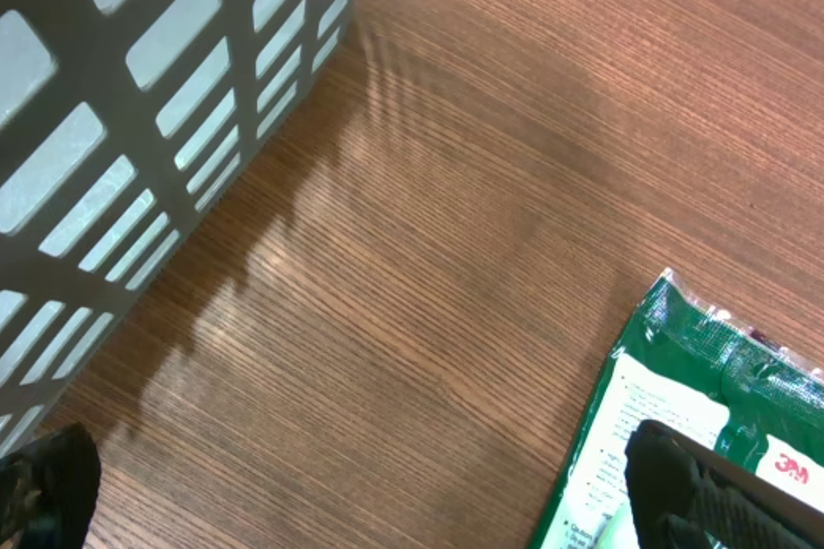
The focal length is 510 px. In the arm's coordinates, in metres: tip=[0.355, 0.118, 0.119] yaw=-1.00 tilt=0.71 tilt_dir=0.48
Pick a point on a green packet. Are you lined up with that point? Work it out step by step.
Green packet: at (696, 373)
Going straight down, the gripper lands at: (339, 423)
Offset right in the image ≈ 0.162 m
Offset up in the image ≈ 0.023 m
Image right, in the arm's axes = (cos(yaw), sin(yaw)) = (cos(-1.00), sin(-1.00)) = (0.540, -0.841)
Image up, in the arm's axes = (-sin(yaw), cos(yaw)) = (0.841, 0.540)
Move = offset right · image right + offset up · image up = 0.162 · (0.540, -0.841) + 0.023 · (0.841, 0.540) = (0.107, -0.124) m
Target = tip + move = (0.355, 0.118) + (0.107, -0.124) = (0.462, -0.006) m
Distance to move = √(0.107² + (-0.124)²) = 0.164 m
Lined up (within 0.02 m)? 0.164 ≥ 0.02, so no
